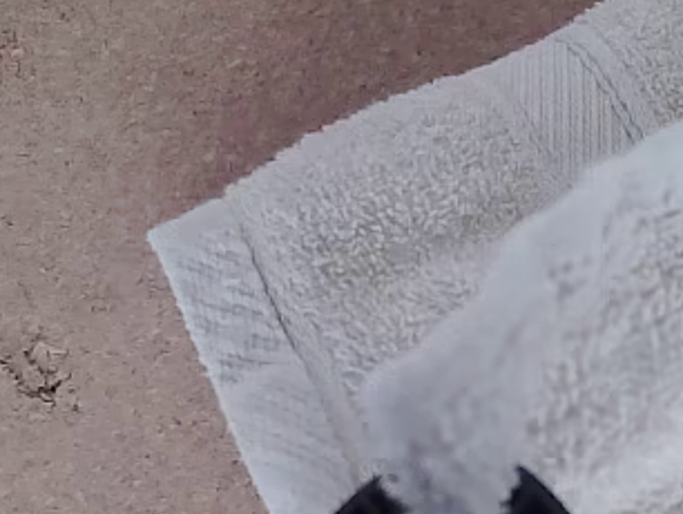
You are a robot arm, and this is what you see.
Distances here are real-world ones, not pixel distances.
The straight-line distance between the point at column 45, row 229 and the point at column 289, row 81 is 6 centimeters.
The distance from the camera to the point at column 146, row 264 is 25 centimeters.
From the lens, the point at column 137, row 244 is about 25 centimeters away.
